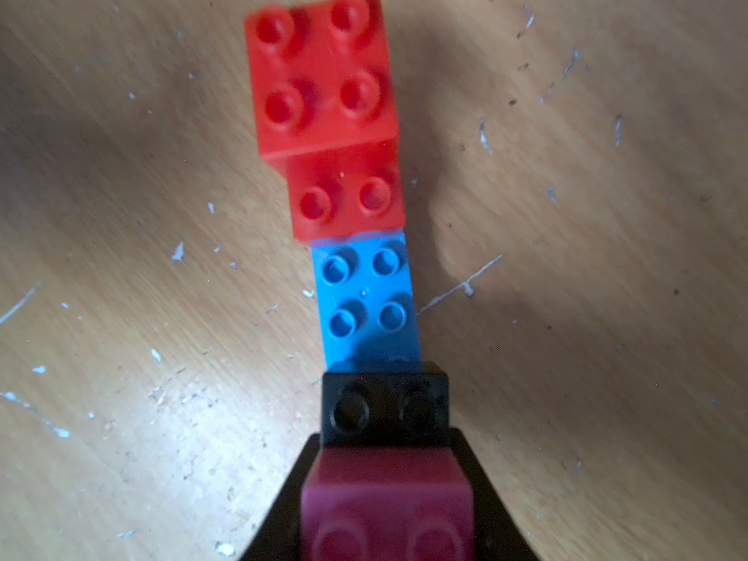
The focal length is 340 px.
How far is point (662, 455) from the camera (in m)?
0.123
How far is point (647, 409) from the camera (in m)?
0.124
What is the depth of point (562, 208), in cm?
12.9
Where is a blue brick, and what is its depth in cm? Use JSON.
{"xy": [363, 276], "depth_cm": 9.9}
